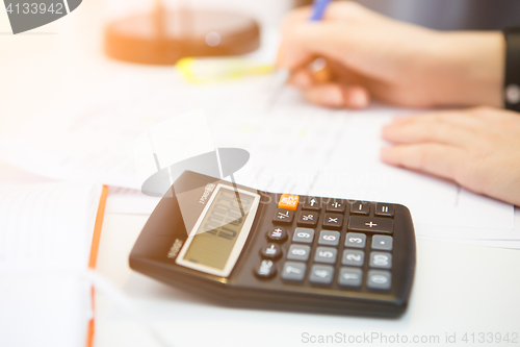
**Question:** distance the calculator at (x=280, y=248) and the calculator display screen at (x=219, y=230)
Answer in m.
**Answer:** approximately 0.034 meters

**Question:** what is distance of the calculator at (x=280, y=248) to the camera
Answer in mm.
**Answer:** approximately 330 millimeters

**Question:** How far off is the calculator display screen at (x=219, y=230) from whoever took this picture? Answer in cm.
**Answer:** approximately 33.9 centimeters

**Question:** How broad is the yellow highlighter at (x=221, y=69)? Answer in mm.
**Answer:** approximately 22 millimeters

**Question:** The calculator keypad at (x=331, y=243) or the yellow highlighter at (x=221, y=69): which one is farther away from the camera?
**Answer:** the yellow highlighter

